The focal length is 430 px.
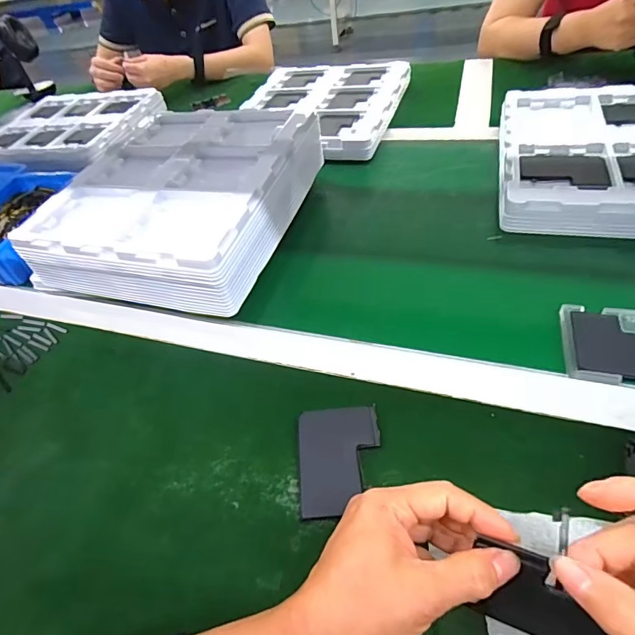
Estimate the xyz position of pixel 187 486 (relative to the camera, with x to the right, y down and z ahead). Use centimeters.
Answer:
(-10.7, 13.8, 34.7)

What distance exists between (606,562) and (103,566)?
1.049 ft

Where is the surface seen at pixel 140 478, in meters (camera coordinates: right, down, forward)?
(-0.150, 0.135, 0.354)

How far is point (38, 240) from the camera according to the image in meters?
0.449

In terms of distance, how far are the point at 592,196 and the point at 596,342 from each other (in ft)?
0.596

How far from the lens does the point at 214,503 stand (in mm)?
334

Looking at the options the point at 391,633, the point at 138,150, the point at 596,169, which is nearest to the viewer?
the point at 391,633

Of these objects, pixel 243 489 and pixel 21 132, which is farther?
pixel 21 132

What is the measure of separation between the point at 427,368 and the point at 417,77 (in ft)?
2.227

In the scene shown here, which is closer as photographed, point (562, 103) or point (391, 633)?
point (391, 633)

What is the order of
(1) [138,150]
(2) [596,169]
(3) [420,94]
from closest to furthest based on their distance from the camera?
1. (2) [596,169]
2. (1) [138,150]
3. (3) [420,94]

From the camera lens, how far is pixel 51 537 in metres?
0.326

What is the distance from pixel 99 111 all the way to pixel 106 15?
0.368m

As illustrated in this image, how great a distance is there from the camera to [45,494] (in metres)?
0.346

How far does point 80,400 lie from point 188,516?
0.173 metres

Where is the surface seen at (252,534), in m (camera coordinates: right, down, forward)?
(-0.049, 0.160, 0.317)

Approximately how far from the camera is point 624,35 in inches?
25.96

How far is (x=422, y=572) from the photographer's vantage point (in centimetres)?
22.1

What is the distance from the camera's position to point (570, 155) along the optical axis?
1.779ft

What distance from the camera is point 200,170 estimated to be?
0.510 m

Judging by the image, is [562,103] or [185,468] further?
[562,103]

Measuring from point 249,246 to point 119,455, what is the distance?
0.235 metres

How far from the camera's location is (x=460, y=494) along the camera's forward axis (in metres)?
0.249
